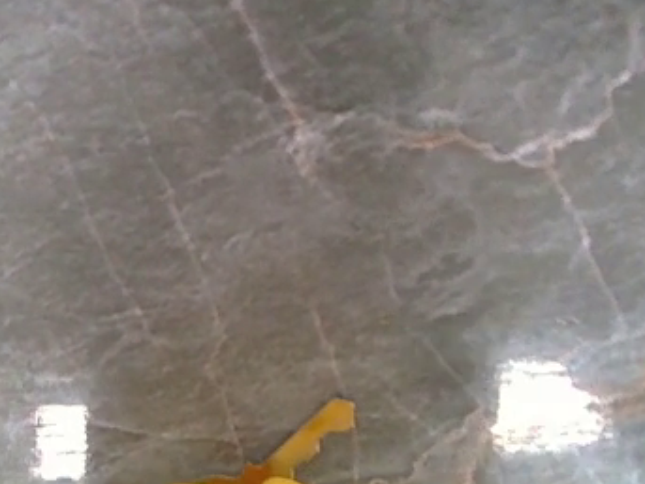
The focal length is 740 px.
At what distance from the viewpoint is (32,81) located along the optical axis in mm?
80

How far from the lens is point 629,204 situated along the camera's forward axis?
3.41 inches

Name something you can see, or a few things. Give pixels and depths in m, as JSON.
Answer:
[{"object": "key", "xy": [313, 437], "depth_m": 0.092}]

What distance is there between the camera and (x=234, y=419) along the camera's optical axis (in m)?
0.091

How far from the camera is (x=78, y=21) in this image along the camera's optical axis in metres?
0.079

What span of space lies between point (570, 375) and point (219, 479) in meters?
0.045

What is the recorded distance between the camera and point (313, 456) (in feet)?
0.304

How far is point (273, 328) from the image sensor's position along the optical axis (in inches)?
3.48

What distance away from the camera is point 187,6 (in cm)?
7.9

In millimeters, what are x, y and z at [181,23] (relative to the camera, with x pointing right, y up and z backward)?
(-16, 24, -80)

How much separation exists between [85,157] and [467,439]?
5.7 centimetres

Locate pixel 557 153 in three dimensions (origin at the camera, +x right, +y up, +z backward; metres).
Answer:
(0.026, 0.010, -0.085)

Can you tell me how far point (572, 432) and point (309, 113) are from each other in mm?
50

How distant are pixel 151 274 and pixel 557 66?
5.1 centimetres

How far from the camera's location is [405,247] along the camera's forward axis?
8.7cm
